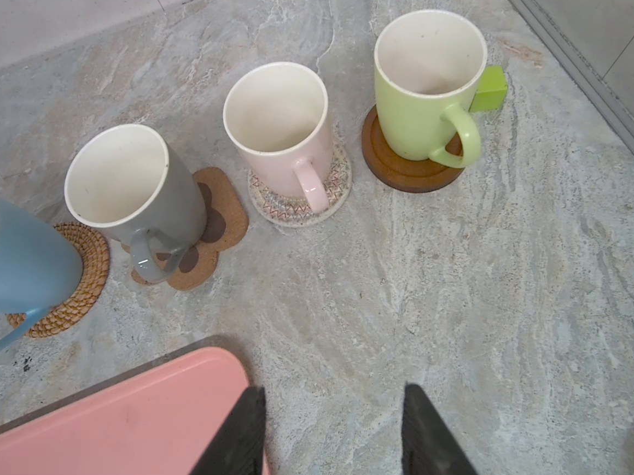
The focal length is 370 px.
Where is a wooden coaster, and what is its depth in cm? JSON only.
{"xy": [407, 175], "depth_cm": 35.3}
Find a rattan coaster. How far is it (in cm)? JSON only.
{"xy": [89, 291], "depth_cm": 35.4}
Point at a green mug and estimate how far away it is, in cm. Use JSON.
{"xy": [429, 52], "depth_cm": 31.8}
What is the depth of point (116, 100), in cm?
45.6
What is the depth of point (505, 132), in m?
0.369
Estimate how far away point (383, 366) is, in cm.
30.0
